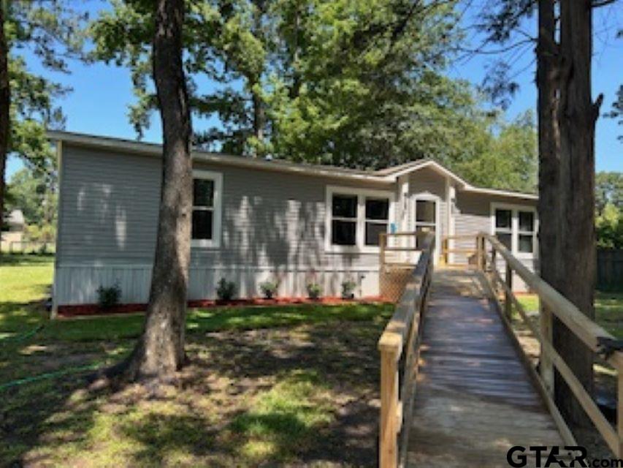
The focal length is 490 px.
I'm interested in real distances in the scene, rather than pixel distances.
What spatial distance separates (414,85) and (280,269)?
531 inches

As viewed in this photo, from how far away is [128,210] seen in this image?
9.93 metres

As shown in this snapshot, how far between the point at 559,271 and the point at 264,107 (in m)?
17.9

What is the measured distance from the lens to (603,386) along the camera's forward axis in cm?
554

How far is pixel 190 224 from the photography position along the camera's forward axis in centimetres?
527

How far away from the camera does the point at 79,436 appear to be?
3699 millimetres

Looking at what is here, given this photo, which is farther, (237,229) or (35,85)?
(35,85)

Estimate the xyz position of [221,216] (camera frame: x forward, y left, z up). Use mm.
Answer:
(10984, 2022, 403)

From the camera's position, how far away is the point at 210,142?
2191 cm

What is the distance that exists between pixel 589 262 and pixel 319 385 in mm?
2834

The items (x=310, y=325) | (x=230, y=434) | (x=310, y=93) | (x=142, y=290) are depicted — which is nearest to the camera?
(x=230, y=434)

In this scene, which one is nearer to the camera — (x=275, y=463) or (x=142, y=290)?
(x=275, y=463)

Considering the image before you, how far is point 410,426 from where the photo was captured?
3.35 m

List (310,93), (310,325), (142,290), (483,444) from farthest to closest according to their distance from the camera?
(310,93) > (142,290) > (310,325) > (483,444)

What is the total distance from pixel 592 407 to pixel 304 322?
20.2ft

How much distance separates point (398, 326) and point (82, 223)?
333 inches

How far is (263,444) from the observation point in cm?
362

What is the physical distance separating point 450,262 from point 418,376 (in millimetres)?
10770

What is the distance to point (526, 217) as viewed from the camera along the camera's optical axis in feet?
53.9

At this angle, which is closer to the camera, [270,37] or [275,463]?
[275,463]

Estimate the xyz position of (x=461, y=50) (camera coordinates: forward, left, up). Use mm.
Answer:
(6789, -2082, 2545)

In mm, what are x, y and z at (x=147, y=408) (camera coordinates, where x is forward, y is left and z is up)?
(4285, 1436, -1529)

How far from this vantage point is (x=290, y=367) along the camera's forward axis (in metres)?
5.60
